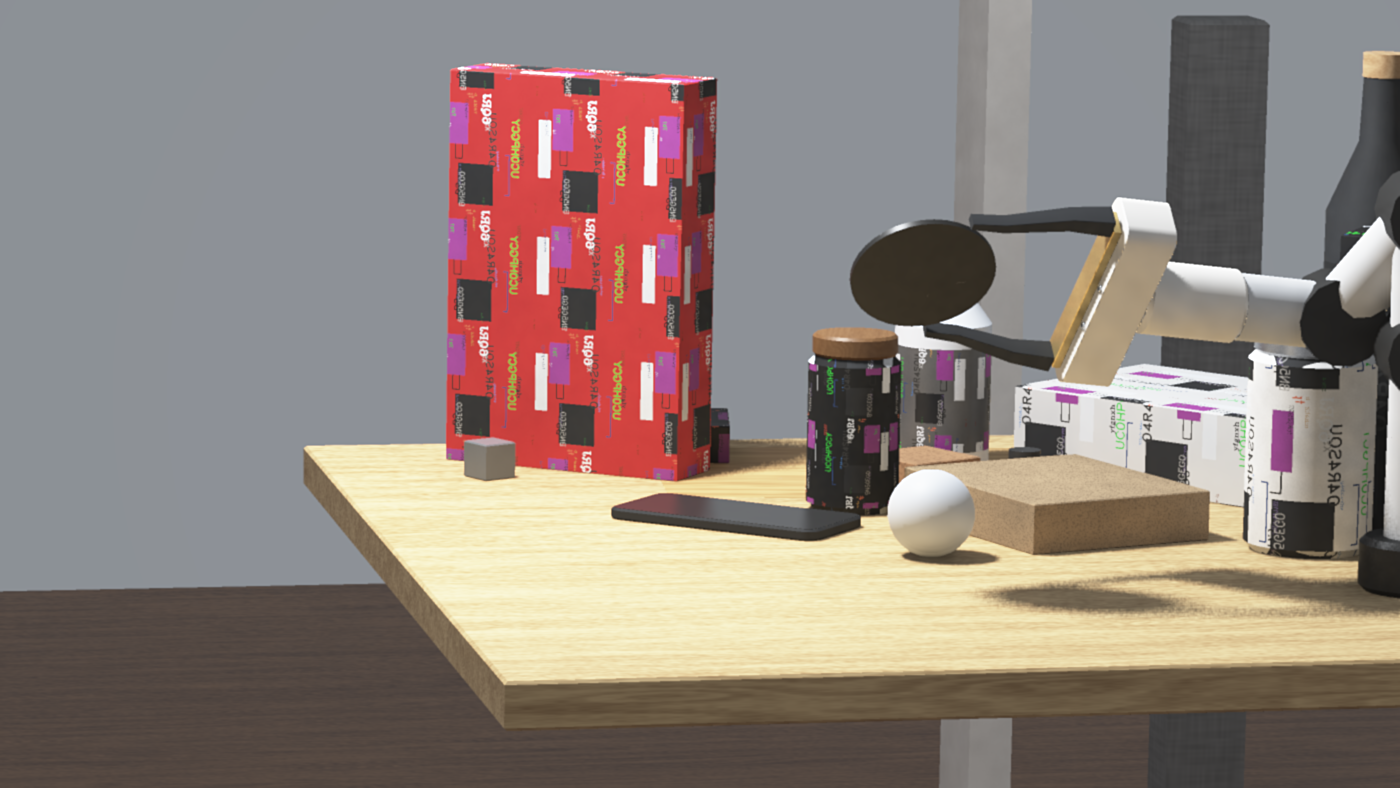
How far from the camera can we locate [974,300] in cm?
349.4

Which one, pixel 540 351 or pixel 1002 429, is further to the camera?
pixel 1002 429

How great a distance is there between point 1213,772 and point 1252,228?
0.52 meters

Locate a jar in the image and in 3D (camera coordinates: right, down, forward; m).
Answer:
(1308,454), at (0.399, 0.040, 3.607)

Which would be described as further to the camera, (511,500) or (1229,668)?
(511,500)

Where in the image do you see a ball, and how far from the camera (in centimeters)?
(931, 513), 357.4 centimeters

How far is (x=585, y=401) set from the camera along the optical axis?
3899 millimetres

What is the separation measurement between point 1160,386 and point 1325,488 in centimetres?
34.7

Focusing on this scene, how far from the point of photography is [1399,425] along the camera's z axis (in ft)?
11.45

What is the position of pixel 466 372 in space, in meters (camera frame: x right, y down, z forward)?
(-0.167, -0.015, 3.936)

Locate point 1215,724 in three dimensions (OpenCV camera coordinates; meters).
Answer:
(0.491, 0.315, 5.235)

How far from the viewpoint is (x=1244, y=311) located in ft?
11.51

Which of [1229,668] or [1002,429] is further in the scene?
[1002,429]

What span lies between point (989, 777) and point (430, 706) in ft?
7.19

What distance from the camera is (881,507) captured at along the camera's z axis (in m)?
3.75

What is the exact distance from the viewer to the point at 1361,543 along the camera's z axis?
3.51 m

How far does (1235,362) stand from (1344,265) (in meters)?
1.67

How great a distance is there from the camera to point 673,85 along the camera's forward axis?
3.84 m

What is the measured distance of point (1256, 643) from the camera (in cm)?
333.7
